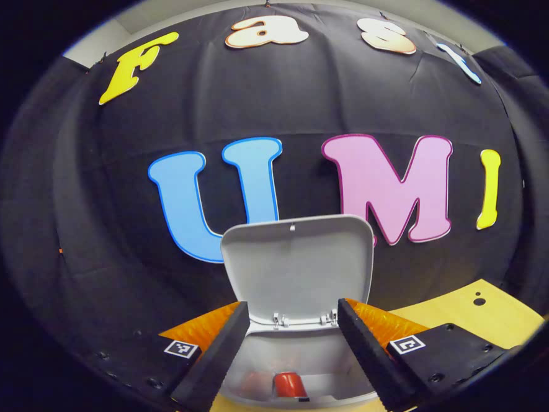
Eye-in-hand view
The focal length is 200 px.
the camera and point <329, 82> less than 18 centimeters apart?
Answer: Nope.
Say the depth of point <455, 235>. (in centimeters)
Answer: Approx. 39.3 centimeters.
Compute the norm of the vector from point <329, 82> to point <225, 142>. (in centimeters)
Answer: Approx. 28.7 centimeters.
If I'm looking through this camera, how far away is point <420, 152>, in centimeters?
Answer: Approx. 35.9 centimeters.
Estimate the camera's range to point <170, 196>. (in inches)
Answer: Approx. 17.1 inches.
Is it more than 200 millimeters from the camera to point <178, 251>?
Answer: Yep.
